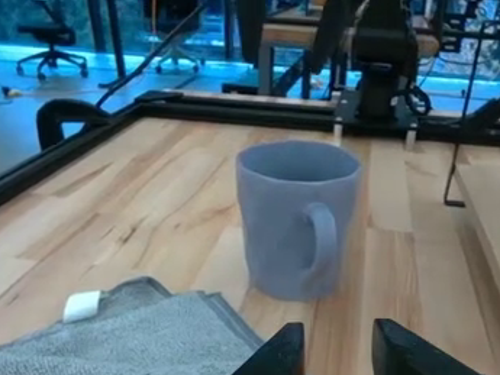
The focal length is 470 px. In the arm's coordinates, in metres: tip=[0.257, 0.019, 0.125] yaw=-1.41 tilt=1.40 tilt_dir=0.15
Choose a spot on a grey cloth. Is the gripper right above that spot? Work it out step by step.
Grey cloth: pixel (112, 371)
Spot straight below the gripper: below the image
Gap right in the image ≈ -0.101 m
Gap up in the image ≈ 0.101 m
Image right, in the arm's axes = (cos(yaw), sin(yaw)) = (cos(-1.41), sin(-1.41)) = (0.160, -0.987)
Image up, in the arm's axes = (-sin(yaw), cos(yaw)) = (0.987, 0.160)
Move = gap right · image right + gap up · image up = -0.101 · (0.160, -0.987) + 0.101 · (0.987, 0.160) = (0.084, 0.116) m
Target = tip + move = (0.257, 0.019) + (0.084, 0.116) = (0.341, 0.135) m
Length of the move = √(0.084² + 0.116²) = 0.143 m
Lined up (within 0.02 m)? 0.143 ≥ 0.02, so no
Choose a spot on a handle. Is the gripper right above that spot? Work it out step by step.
Handle: pixel (319, 213)
Spot straight below the gripper: below the image
Gap right in the image ≈ 0.010 m
Gap up in the image ≈ 0.190 m
Image right, in the arm's axes = (cos(yaw), sin(yaw)) = (cos(-1.41), sin(-1.41)) = (0.160, -0.987)
Image up, in the arm's axes = (-sin(yaw), cos(yaw)) = (0.987, 0.160)
Move = gap right · image right + gap up · image up = 0.010 · (0.160, -0.987) + 0.190 · (0.987, 0.160) = (0.189, 0.021) m
Target = tip + move = (0.257, 0.019) + (0.189, 0.021) = (0.446, 0.040) m
Length of the move = √(0.189² + 0.021²) = 0.190 m
Lined up (within 0.02 m)? 0.190 ≥ 0.02, so no
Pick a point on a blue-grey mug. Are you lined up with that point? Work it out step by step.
Blue-grey mug: pixel (293, 188)
Spot straight below the gripper: below the image
Gap right in the image ≈ -0.008 m
Gap up in the image ≈ 0.194 m
Image right, in the arm's axes = (cos(yaw), sin(yaw)) = (cos(-1.41), sin(-1.41)) = (0.160, -0.987)
Image up, in the arm's axes = (-sin(yaw), cos(yaw)) = (0.987, 0.160)
Move = gap right · image right + gap up · image up = -0.008 · (0.160, -0.987) + 0.194 · (0.987, 0.160) = (0.190, 0.039) m
Target = tip + move = (0.257, 0.019) + (0.190, 0.039) = (0.447, 0.058) m
Length of the move = √(0.190² + 0.039²) = 0.194 m
Lined up (within 0.02 m)? 0.194 ≥ 0.02, so no
